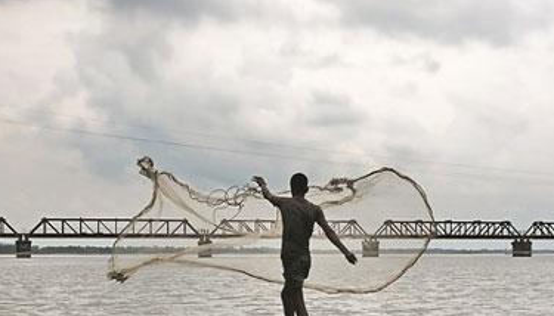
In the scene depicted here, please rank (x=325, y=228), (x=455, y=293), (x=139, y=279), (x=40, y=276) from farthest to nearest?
(x=40, y=276)
(x=139, y=279)
(x=455, y=293)
(x=325, y=228)

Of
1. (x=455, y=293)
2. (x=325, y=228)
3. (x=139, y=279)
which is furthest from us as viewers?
(x=139, y=279)

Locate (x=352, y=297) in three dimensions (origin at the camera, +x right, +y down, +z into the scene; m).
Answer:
(3.31, 6.14, 36.95)

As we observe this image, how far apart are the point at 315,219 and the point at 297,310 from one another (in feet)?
4.51

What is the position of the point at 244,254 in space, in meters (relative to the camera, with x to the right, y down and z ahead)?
(-0.57, 1.70, 14.87)

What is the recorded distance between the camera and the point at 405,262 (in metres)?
13.0

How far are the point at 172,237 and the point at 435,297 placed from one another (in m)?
24.2

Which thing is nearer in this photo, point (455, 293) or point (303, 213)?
point (303, 213)

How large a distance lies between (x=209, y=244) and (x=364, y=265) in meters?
2.71

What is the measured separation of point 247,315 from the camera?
27940 mm

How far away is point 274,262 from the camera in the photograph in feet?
47.0

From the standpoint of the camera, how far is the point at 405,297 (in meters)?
37.2

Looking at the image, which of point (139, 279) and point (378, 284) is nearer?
point (378, 284)

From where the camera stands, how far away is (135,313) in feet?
96.5

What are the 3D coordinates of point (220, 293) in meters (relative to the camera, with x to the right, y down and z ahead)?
(-2.81, 6.80, 42.66)

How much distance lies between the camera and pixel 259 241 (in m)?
14.3

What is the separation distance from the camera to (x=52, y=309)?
104 feet

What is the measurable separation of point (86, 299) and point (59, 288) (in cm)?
1106

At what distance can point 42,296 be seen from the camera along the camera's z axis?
40.8m

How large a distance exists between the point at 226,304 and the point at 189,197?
19756mm

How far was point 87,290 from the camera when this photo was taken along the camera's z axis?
47.3 m

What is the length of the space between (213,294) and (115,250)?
89.9 feet

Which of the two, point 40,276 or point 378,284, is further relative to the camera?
point 40,276
